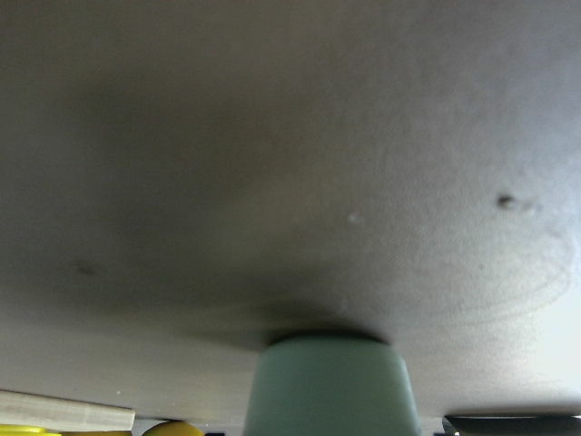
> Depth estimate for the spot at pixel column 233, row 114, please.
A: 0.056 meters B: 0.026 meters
A
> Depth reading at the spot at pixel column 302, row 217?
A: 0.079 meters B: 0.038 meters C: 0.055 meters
A
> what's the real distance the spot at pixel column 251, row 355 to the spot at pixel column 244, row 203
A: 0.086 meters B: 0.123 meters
B
